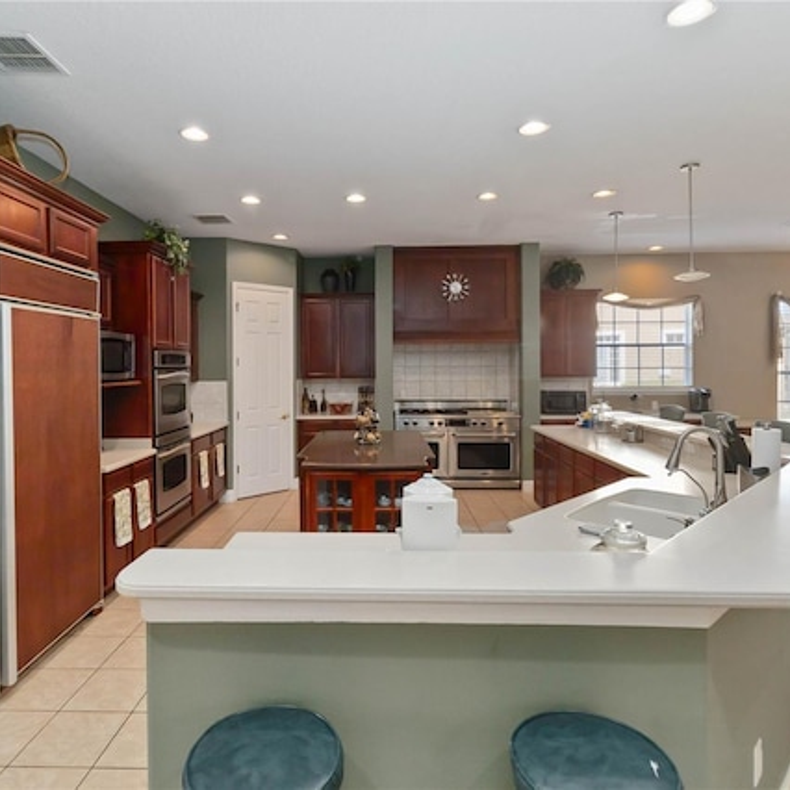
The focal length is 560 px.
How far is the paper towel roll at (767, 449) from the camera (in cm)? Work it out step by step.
Edge pixels: (771, 427), (771, 473)
Actual size: about 19.8 cm
Apparent size = 473 - 427 = 46 px
Depth = focal length * actual size / apparent size = 560 * 19.8 / 46 = 241.0 cm
